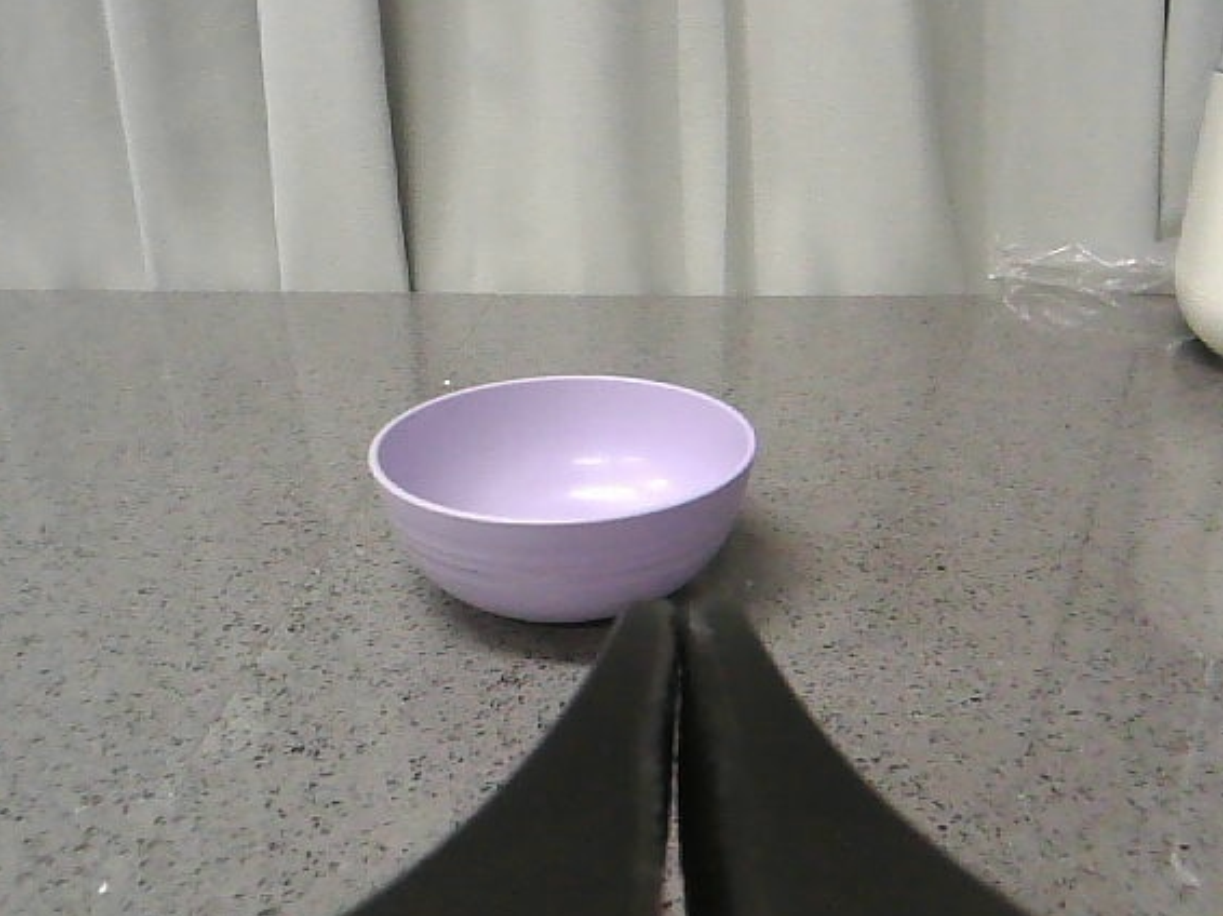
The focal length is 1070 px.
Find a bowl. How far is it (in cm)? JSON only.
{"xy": [562, 493], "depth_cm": 42.6}
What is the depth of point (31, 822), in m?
0.282
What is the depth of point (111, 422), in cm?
55.2
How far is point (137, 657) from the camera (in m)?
0.353
